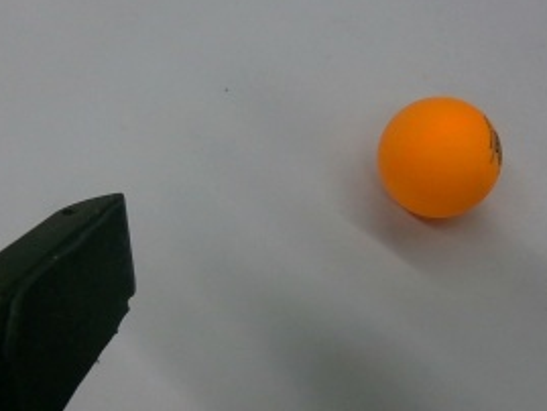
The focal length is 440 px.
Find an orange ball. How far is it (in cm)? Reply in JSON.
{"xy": [440, 147], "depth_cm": 13.1}
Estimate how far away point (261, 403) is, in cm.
13.3
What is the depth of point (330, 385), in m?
0.135
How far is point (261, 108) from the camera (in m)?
0.182
